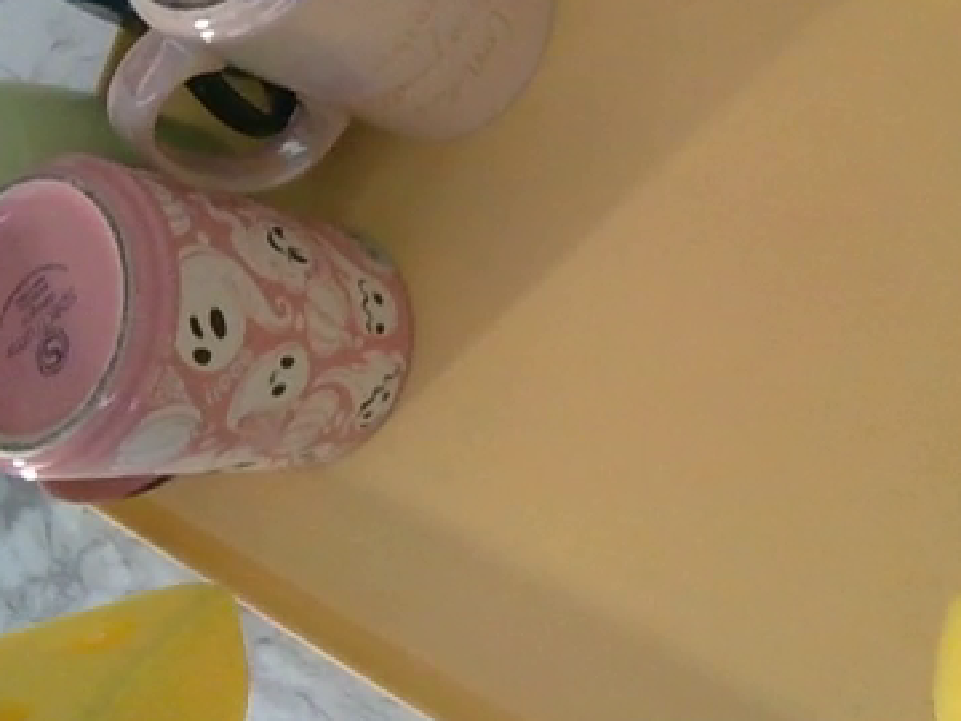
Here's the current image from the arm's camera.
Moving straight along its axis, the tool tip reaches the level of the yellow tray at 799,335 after 199 millimetres.
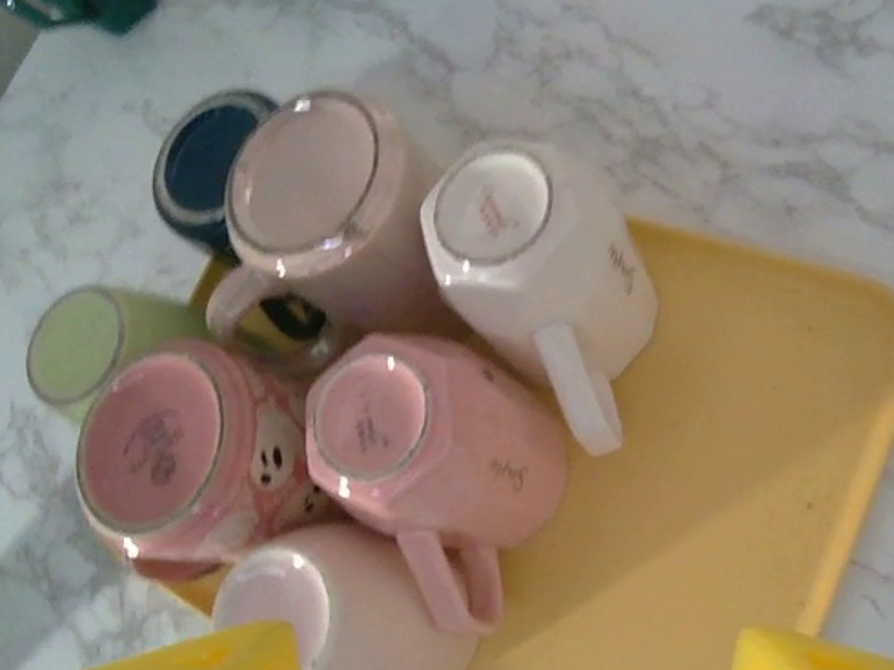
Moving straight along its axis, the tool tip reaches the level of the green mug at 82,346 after 225 millimetres.
